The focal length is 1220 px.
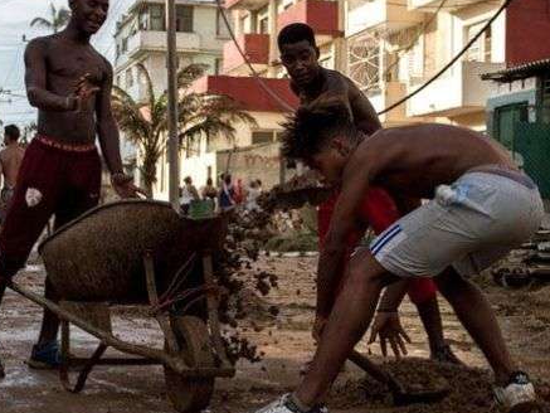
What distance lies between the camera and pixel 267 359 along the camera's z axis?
684 centimetres

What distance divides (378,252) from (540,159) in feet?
54.7

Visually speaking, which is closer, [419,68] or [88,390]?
[88,390]

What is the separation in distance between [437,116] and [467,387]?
28.1 m

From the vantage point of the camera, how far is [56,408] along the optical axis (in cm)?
512

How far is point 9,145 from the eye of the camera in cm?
1582

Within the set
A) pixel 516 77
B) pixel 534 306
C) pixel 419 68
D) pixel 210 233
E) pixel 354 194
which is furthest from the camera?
pixel 419 68

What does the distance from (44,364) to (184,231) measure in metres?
1.38

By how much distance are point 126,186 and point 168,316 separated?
3.06 ft

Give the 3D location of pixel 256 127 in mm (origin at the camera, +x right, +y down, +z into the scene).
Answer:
(-733, -3053, 47086)

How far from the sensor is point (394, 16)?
34674 millimetres

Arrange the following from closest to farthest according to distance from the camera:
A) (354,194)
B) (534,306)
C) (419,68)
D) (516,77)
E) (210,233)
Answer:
(354,194), (210,233), (534,306), (516,77), (419,68)

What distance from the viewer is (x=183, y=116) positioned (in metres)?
36.8

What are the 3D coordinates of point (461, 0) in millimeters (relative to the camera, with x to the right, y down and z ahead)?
(4697, -5189, 30588)

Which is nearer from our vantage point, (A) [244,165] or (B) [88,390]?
(B) [88,390]

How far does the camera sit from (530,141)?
814 inches

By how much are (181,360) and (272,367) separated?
157cm

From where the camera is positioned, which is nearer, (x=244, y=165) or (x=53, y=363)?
(x=53, y=363)

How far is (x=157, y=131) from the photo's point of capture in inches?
1421

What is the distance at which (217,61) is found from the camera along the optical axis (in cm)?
7231

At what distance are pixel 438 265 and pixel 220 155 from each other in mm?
39288

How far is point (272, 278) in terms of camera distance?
18.0 feet

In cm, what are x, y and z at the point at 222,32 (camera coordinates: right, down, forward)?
(-311, -1026, 7128)
